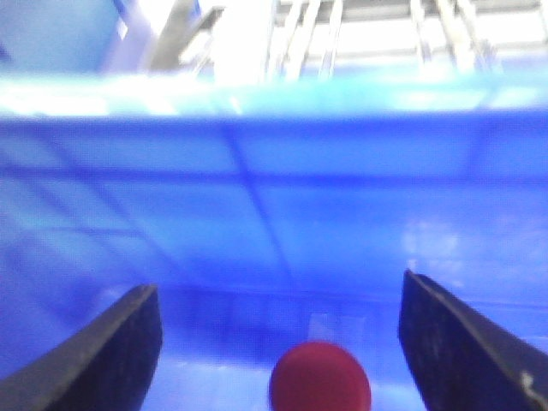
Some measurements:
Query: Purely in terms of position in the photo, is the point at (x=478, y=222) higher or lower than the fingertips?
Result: In the photo, the point at (x=478, y=222) appears higher than the fingertips.
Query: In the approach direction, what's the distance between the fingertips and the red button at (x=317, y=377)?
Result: Around 2.8 cm to go.
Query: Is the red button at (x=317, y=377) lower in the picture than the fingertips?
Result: Yes.
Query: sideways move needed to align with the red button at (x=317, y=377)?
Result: Approximately 1.5 cm to the right.
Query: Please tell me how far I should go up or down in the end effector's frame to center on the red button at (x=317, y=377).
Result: It's 5.0 cm down.
